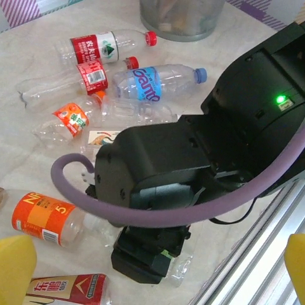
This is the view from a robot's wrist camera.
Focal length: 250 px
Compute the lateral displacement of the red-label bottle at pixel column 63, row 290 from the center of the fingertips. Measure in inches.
Left 4.4 inches.
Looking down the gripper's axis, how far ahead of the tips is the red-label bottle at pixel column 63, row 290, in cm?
12.3 centimetres.
